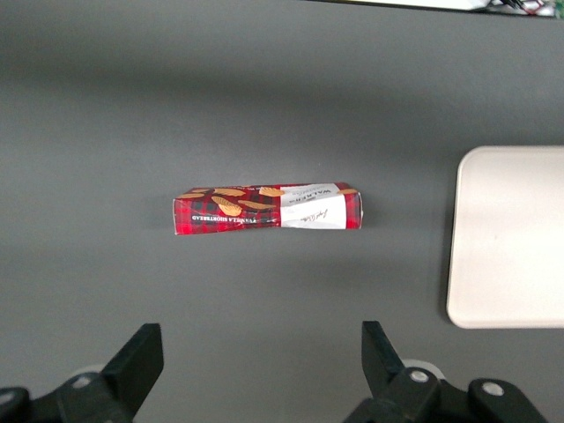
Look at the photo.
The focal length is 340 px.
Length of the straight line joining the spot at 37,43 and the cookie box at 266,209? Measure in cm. 37.4 centimeters
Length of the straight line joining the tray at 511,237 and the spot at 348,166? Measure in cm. 26.2 centimeters
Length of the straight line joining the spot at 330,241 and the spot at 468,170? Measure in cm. 21.6 centimeters
